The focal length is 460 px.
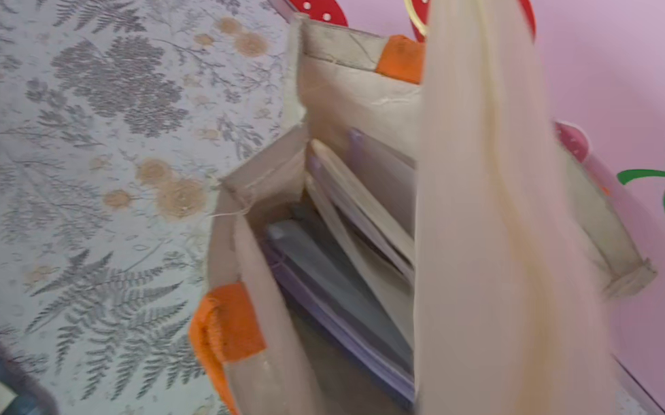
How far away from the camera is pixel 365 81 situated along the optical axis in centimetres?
35.3

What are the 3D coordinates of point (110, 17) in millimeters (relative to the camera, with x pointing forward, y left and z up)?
(620, 260, 221)

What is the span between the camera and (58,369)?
45.3 centimetres

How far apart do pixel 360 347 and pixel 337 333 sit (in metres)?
0.019

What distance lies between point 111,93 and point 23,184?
0.119 metres

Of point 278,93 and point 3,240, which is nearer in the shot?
point 3,240

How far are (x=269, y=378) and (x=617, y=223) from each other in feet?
0.783

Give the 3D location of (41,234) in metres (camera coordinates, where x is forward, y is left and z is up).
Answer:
(0.498, 0.248, -0.016)

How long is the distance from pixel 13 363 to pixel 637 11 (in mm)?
559

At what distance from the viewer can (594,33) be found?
0.341 m

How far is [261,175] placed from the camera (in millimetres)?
315

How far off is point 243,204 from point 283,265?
0.206 feet

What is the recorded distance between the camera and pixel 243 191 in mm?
307

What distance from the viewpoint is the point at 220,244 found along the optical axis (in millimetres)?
293

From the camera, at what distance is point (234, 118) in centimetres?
57.7

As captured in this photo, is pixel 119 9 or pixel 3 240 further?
pixel 119 9

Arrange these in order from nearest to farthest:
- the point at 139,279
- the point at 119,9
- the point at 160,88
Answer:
1. the point at 139,279
2. the point at 160,88
3. the point at 119,9

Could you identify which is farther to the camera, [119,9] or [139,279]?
[119,9]

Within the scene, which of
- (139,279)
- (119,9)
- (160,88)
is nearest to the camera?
(139,279)

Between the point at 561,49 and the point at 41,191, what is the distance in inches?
19.91

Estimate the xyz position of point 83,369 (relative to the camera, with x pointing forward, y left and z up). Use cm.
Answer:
(45.3, 18.8, -11.6)

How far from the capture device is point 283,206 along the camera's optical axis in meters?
0.369

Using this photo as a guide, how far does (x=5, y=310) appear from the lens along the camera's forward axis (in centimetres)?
46.9
